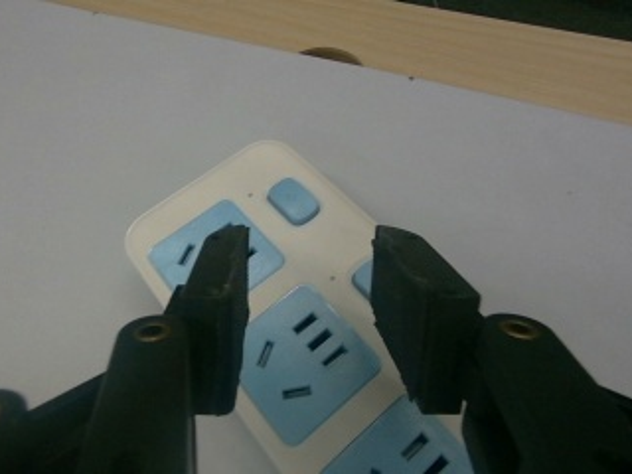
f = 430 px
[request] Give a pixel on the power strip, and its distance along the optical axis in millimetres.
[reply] x=291, y=346, 123 mm
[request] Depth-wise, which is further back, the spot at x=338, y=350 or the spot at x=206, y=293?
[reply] The spot at x=338, y=350
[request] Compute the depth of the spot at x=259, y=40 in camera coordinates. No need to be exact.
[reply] Approximately 249 mm
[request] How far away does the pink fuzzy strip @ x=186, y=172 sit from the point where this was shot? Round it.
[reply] Not found
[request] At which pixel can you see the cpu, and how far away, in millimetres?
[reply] No cpu in view
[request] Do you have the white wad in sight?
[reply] No
